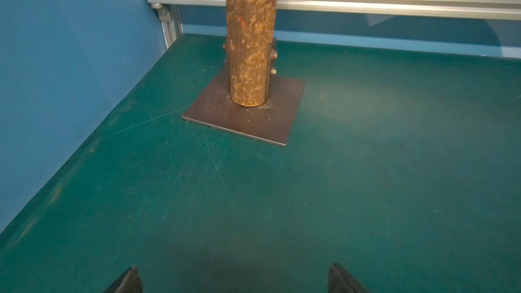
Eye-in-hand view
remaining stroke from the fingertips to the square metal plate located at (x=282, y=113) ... 21.0 centimeters.
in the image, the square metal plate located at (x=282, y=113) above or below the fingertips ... Above.
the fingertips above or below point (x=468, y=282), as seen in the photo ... Above.
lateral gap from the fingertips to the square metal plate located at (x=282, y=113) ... 6.5 centimeters right.
